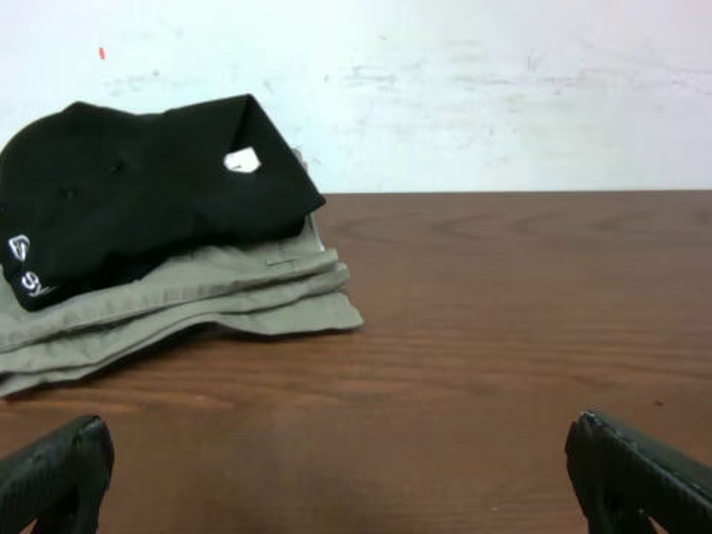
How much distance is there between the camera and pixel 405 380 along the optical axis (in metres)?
0.341

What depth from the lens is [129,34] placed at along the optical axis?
19.63 inches

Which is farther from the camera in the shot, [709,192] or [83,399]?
[709,192]

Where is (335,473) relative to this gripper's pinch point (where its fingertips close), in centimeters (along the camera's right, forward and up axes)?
(-0.8, 18.0, -8.5)

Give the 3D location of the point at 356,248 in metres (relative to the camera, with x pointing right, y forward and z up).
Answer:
(0.000, 0.497, 0.019)

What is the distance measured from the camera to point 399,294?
43.0cm

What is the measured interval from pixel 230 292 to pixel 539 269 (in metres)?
0.301

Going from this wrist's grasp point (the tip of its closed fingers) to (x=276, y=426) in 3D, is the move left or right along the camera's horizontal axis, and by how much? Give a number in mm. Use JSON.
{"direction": "left", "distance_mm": 46}

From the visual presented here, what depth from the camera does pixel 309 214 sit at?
0.391m

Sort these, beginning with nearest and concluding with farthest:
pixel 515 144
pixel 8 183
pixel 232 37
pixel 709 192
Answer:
1. pixel 8 183
2. pixel 232 37
3. pixel 515 144
4. pixel 709 192

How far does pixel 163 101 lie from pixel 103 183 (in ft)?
0.782

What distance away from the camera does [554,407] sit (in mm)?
326

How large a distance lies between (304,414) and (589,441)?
24.3 centimetres

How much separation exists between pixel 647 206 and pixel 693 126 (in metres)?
0.115

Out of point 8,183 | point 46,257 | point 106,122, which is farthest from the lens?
point 106,122

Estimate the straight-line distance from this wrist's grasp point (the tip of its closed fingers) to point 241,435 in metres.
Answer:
0.222

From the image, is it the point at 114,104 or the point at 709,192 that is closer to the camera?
the point at 114,104

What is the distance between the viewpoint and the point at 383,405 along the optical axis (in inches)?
12.60

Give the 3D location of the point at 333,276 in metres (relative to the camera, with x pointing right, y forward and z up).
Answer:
(-0.018, 0.380, -0.008)

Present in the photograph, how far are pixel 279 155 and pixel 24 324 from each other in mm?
229

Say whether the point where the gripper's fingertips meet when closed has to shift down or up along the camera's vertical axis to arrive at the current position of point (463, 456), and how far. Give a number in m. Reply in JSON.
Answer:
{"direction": "down", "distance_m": 0.080}

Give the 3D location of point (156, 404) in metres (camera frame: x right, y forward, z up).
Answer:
(-0.131, 0.312, -0.090)

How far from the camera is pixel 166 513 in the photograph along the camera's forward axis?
24.9cm

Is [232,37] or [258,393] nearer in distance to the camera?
[258,393]

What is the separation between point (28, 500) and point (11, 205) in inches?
12.70

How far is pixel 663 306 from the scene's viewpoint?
432 millimetres

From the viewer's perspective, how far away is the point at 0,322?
0.291 meters
